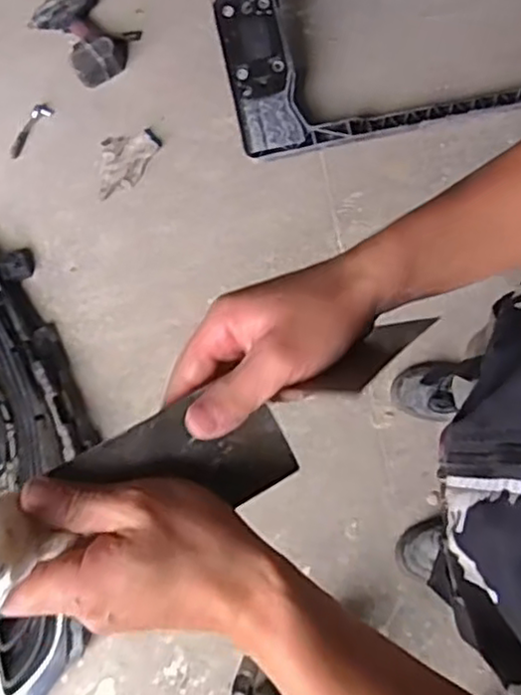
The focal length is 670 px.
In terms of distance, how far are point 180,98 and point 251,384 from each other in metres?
1.387

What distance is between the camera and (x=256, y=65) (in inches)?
56.79

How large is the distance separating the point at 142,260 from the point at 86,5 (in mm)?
722

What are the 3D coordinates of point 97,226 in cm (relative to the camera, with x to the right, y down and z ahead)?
(-37.3, -29.4, 156.4)

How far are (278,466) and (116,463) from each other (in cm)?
8.6

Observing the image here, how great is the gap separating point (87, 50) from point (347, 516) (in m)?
1.211

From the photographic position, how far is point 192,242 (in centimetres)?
150.0

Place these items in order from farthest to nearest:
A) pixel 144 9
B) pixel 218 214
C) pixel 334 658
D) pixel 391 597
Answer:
pixel 144 9, pixel 218 214, pixel 391 597, pixel 334 658

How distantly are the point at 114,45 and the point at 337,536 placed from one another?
1.245 m

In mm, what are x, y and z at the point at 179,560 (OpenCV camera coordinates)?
(-35, 94, 340)

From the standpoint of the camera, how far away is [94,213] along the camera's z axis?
1579 mm

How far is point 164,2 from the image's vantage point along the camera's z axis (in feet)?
5.409

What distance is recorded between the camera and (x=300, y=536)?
1.408m

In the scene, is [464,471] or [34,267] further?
[34,267]

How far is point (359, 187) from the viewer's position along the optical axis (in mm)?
1494

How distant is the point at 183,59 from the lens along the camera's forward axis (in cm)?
163.2

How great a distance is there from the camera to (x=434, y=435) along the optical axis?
1.370 metres

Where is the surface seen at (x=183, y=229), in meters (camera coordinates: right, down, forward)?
(-0.170, -0.276, 1.496)

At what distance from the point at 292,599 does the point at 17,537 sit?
0.130m

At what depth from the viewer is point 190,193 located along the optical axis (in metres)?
1.505

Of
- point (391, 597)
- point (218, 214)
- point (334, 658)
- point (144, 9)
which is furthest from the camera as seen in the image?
point (144, 9)

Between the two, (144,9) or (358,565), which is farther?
(144,9)

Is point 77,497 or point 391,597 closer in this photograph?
point 77,497
